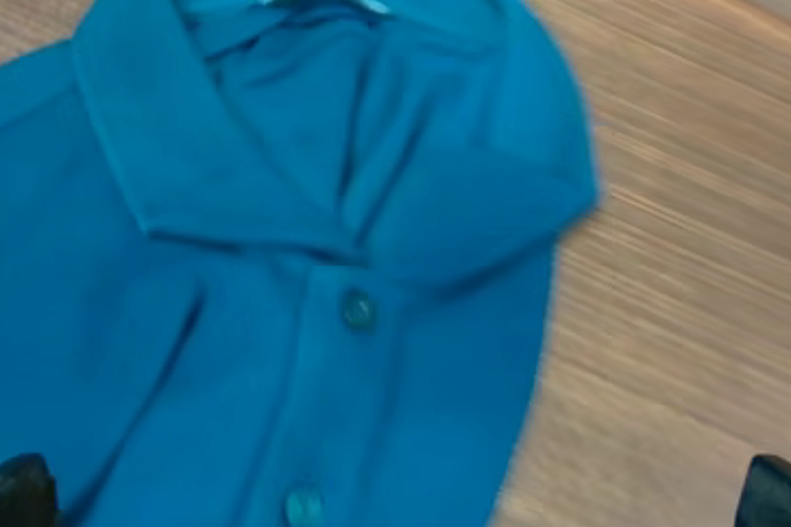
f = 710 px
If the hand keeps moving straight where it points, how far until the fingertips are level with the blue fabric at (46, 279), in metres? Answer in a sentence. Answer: Projected onto the approach axis, the distance from the fingertips to the blue fabric at (46, 279) comes to 0.128 metres.
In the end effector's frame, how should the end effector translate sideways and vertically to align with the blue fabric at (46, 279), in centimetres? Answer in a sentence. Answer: In the tool frame, pointing the fingers straight at the blue fabric at (46, 279) calls for a shift of 11.5 centimetres to the left and 4.0 centimetres down.
